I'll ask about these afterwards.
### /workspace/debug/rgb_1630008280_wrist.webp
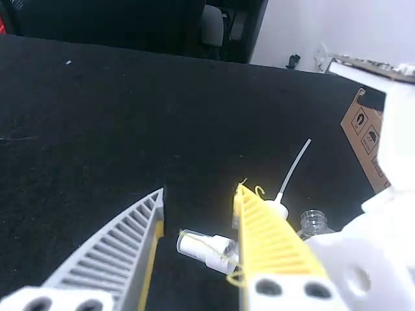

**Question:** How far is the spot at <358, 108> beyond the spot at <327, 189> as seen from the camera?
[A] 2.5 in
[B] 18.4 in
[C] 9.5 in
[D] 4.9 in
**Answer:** A

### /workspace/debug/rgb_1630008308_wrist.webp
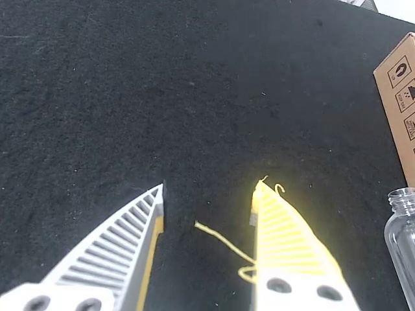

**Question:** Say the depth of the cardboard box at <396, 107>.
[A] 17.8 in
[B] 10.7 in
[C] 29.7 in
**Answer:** B

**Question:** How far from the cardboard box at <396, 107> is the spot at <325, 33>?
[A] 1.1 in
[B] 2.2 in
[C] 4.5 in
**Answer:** C

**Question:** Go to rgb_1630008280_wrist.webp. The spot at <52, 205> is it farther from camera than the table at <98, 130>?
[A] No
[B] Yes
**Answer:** A

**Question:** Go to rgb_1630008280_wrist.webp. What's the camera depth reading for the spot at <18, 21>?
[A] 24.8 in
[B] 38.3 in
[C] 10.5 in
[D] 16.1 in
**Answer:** A

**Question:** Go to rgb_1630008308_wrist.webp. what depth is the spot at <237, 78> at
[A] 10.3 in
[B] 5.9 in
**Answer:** A

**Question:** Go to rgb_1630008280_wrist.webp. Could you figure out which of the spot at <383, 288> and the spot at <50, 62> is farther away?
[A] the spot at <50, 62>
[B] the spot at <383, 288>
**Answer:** A

